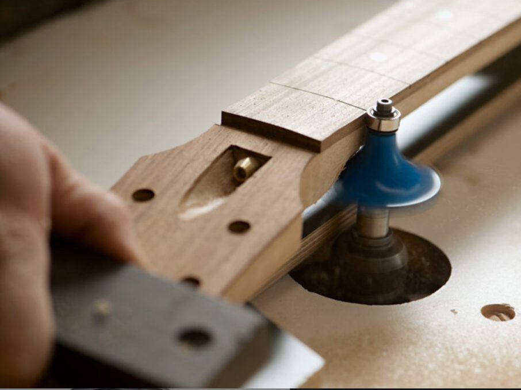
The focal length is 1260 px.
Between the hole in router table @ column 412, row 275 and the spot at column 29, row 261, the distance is eighteen centimetres.
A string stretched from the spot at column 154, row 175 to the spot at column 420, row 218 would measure thirteen centimetres.
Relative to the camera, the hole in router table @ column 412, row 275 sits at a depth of forty-nine centimetres.
